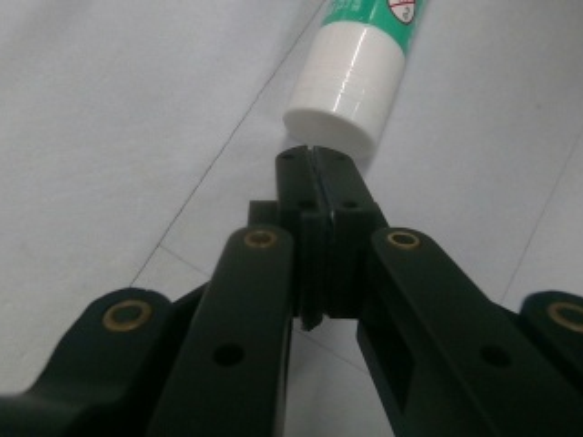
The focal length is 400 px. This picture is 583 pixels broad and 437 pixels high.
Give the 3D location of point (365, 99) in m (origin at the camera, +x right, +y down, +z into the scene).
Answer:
(0.018, -0.030, 0.100)

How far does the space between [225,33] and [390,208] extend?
7.3 centimetres

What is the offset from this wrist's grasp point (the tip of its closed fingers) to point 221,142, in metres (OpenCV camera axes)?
(-0.023, -0.017, 0.007)

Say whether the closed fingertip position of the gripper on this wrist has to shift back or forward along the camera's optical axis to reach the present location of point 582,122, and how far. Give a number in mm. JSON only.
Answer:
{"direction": "forward", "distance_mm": 22}

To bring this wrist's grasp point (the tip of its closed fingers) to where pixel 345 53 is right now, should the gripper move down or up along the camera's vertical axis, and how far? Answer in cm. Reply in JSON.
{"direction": "up", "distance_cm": 3.7}

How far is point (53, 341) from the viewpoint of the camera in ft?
0.33

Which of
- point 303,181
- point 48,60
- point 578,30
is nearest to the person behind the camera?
point 303,181

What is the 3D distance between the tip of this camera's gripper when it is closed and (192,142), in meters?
0.04

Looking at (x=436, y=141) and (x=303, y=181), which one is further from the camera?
(x=436, y=141)

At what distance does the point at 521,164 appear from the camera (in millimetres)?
125

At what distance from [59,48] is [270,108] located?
0.06m

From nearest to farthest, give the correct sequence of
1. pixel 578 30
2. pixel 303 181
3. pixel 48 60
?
pixel 303 181, pixel 48 60, pixel 578 30

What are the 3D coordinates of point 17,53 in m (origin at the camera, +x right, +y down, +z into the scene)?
(-0.079, -0.048, 0.111)

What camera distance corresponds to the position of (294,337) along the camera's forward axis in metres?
0.11

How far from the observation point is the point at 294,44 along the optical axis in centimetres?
12.2

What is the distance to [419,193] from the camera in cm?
11.9

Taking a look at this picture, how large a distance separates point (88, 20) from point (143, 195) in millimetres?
56

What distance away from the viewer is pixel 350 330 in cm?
11.0

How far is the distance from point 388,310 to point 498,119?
0.09m

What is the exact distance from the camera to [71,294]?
10.3 cm

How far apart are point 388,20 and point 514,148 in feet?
0.19

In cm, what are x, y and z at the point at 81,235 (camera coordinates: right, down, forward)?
(-5.7, 0.5, 10.6)

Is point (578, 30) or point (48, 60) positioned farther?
point (578, 30)

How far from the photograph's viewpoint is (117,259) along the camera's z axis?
0.11 m

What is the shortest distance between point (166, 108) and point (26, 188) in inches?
1.74

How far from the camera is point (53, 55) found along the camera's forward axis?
11.2 cm
